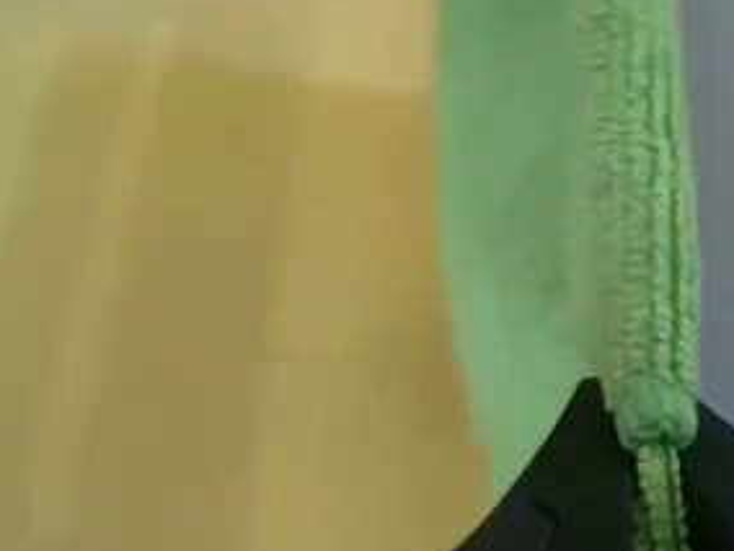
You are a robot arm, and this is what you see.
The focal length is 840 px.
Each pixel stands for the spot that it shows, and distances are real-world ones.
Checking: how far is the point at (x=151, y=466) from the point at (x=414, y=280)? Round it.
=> 0.10 meters
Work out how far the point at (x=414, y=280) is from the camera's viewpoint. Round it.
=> 0.29 meters
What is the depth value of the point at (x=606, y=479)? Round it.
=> 0.07 meters
